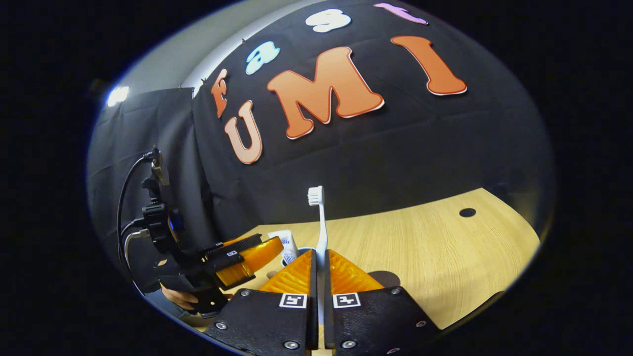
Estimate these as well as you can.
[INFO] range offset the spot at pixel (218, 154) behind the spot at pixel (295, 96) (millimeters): 310
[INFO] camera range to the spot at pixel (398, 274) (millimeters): 237
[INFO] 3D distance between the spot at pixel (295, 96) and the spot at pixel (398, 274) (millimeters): 659
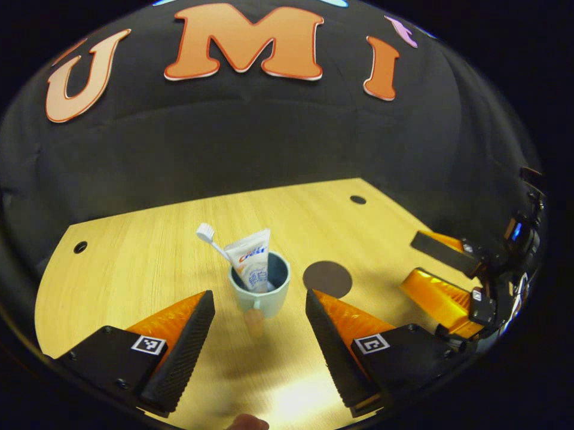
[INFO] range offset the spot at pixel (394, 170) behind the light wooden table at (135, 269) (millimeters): 423
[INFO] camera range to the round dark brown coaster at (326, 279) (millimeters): 356
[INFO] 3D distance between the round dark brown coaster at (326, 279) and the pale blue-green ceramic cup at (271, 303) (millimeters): 160
